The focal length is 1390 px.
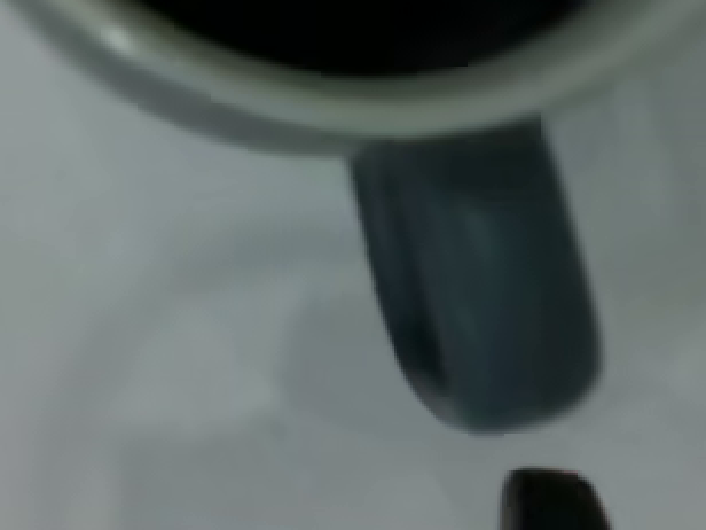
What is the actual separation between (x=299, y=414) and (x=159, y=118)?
0.05m

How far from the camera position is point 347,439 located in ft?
0.74

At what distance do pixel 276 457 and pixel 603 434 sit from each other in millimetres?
54

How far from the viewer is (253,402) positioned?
223mm

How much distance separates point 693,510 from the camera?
0.776ft

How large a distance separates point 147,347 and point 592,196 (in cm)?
7.4

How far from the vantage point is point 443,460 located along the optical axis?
0.752ft

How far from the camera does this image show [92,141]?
0.21m

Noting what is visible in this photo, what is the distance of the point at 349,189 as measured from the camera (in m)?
0.22

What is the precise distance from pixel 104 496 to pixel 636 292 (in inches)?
3.59

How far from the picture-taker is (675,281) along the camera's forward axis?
0.748 feet

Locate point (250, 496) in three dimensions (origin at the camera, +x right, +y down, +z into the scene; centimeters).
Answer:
(-1.6, 3.7, 22.6)

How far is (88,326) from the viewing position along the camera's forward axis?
21.7 cm

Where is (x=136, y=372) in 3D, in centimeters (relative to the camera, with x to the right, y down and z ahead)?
(-3.4, 1.7, 21.9)

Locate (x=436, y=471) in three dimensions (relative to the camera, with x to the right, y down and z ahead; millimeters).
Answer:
(14, 33, 229)

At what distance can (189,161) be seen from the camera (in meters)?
0.21

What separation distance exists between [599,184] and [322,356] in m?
0.05
